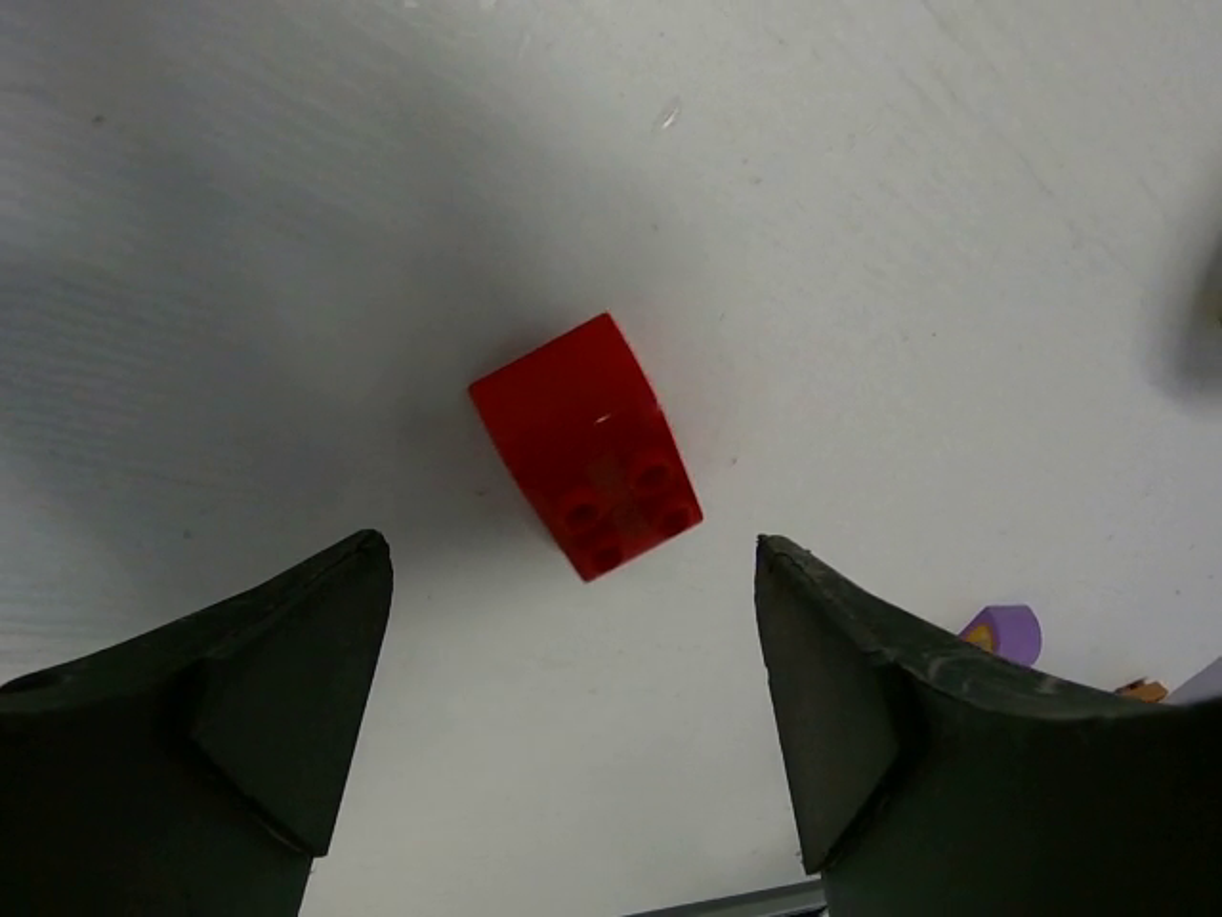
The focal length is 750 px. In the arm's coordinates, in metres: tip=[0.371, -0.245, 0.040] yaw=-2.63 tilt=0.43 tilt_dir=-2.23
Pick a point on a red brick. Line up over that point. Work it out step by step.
Red brick: at (589, 446)
Going straight down, the gripper lands at: (560, 532)
Offset right in the image ~ 0.007 m
Offset up in the image ~ 0.019 m
Image right, in the arm's axes = (cos(yaw), sin(yaw)) = (cos(-2.63), sin(-2.63)) = (-0.872, -0.490)
Image up, in the arm's axes = (-sin(yaw), cos(yaw)) = (0.490, -0.872)
Move = offset right * image right + offset up * image up = 0.007 * (-0.872, -0.490) + 0.019 * (0.490, -0.872) = (0.003, -0.020) m
Target = tip + move = (0.371, -0.245) + (0.003, -0.020) = (0.374, -0.265) m
Length of the move = sqrt(0.003**2 + (-0.020)**2) = 0.02022 m
Already lined up (within 0.02 m)? 0.02022 >= 0.02, so no
